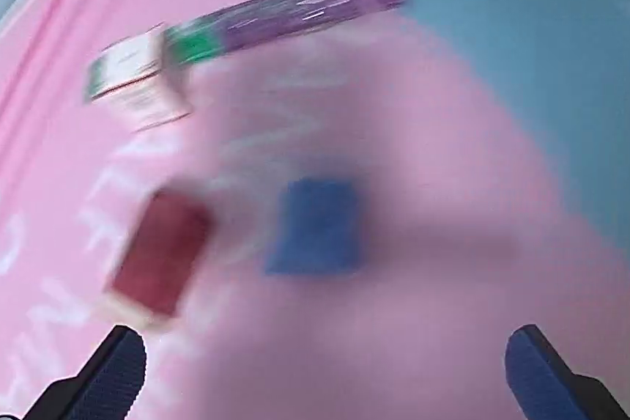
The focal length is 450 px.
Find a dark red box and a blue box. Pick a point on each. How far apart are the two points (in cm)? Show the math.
Dark red box: at (160, 258), depth ≈ 18.8 cm
Blue box: at (317, 229), depth ≈ 18.8 cm
Gap across the image ≈ 7.0 cm
Depth gap = 18.8 - 18.8 = 0.0 cm
Total distance = √(gap across the image² + depth gap²) = √(7.0² + 0.0²) = 7.0 cm
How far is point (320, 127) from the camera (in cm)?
22.9
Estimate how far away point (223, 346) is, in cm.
19.8
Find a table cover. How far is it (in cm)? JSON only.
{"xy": [398, 415], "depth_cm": 17.6}
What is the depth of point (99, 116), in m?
0.259
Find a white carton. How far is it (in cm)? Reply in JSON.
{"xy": [138, 82], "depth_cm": 20.7}
